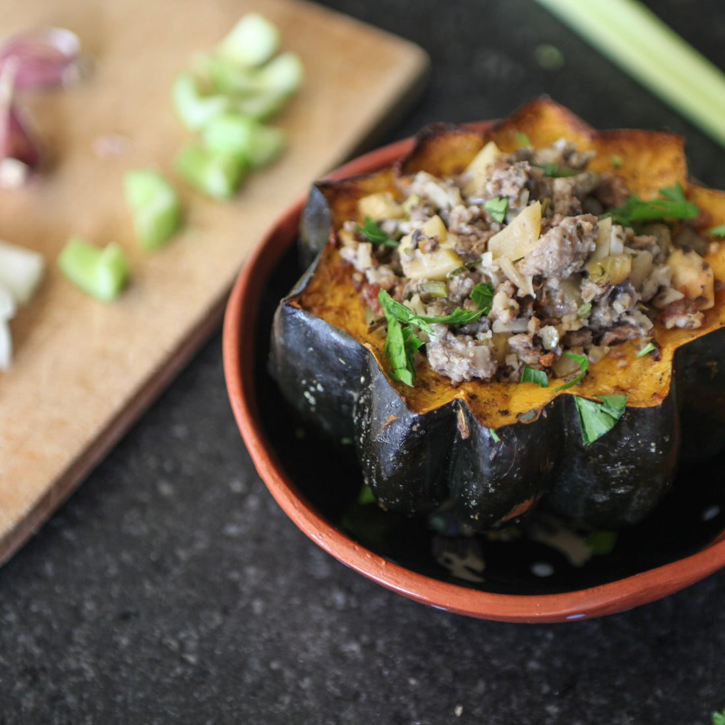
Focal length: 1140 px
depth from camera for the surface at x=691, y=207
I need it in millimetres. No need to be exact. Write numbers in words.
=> three hundred two millimetres
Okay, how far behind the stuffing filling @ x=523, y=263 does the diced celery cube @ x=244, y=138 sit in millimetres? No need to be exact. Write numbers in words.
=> one hundred twenty-nine millimetres
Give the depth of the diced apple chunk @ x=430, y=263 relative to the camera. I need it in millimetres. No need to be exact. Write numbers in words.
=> two hundred eighty-eight millimetres
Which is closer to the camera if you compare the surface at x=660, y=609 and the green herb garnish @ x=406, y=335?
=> the green herb garnish @ x=406, y=335
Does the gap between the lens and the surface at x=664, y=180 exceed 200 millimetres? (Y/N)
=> Y
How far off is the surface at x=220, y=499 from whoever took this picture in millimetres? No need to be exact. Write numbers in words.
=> three hundred fifty-four millimetres
